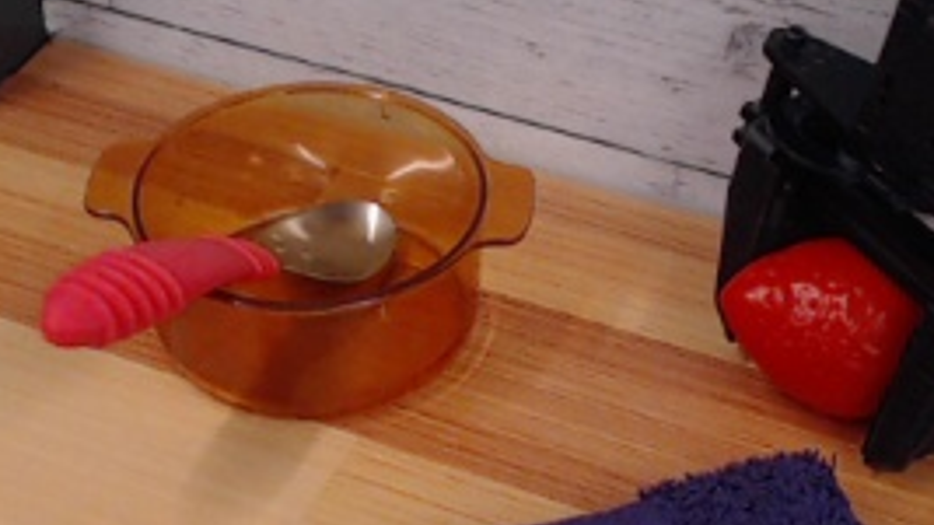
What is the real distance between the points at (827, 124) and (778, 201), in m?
0.020
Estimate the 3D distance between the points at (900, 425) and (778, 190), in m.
0.061
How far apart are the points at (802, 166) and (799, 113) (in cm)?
1.2
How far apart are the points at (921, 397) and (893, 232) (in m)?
0.037
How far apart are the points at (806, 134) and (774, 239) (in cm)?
2.6
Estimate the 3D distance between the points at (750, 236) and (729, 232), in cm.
0.8
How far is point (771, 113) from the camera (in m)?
0.481
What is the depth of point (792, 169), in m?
0.477
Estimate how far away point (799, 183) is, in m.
0.482
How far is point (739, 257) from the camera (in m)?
0.494
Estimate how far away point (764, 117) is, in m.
0.480
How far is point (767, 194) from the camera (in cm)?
47.9
